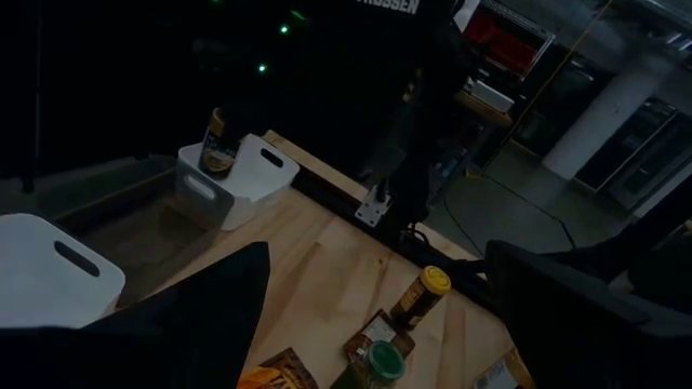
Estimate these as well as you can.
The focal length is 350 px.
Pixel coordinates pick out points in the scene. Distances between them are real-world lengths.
The distance from pixel <584, 133> to pixel <124, 292> is 5.7m.
Between pixel <471, 272> and pixel <603, 110>, the greater distance from the camera belongs to pixel <603, 110>.
Of pixel <576, 28> and pixel <155, 279>, the one nearer the lens is pixel <155, 279>.
Along the camera's viewing axis, pixel <537, 225> is 3.9m out.
